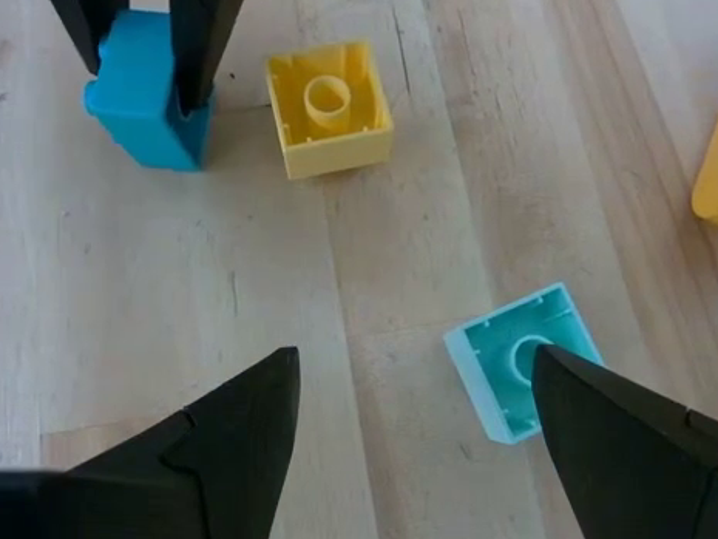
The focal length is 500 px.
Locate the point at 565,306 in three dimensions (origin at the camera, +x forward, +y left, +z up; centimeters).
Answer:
(13.0, -5.5, -1.0)

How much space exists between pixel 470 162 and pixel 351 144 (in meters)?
0.045

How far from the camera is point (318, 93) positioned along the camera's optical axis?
0.478ft

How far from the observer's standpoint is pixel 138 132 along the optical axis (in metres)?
0.137

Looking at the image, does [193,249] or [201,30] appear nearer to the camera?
[201,30]

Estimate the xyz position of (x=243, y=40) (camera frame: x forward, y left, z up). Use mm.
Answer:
(172, 39, 78)

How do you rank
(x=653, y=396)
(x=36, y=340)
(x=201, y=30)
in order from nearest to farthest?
1. (x=653, y=396)
2. (x=201, y=30)
3. (x=36, y=340)

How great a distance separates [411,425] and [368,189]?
73 mm

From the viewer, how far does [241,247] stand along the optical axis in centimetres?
15.3

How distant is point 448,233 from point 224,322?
7.3 centimetres

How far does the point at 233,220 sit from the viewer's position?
156mm

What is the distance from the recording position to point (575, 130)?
0.169 meters

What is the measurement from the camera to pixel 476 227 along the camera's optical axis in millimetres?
158

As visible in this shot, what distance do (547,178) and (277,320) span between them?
0.324 ft

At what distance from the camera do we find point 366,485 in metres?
0.137

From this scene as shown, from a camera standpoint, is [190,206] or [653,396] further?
[190,206]

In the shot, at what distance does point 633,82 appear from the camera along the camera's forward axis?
0.573ft
